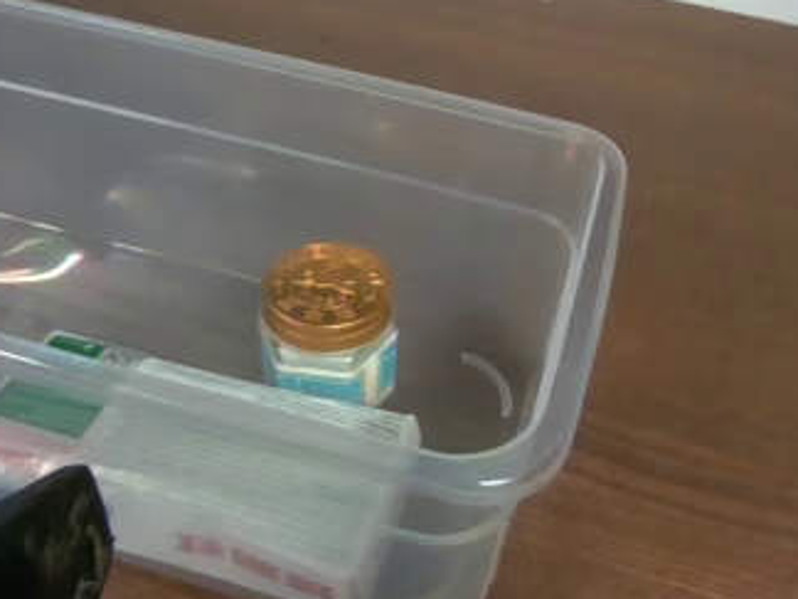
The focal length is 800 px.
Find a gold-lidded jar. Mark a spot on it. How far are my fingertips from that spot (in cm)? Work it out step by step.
Where the fingertips would meet: pixel (488, 510), depth ≈ 9.5 cm
Gold-lidded jar: pixel (331, 334), depth ≈ 23.3 cm
Forward = object depth - fingertip depth = 23.3 - 9.5 = 13.8 cm
Right of the fingertips ≈ -4.6 cm
Down from the fingertips ≈ -0.1 cm
Distance = √(forward² + right² + down²) = √(13.8² + (-4.6)² + (-0.1)²) = 14.5 cm
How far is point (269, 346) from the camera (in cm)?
24.5
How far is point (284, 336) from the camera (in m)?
0.236
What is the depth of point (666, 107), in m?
0.468
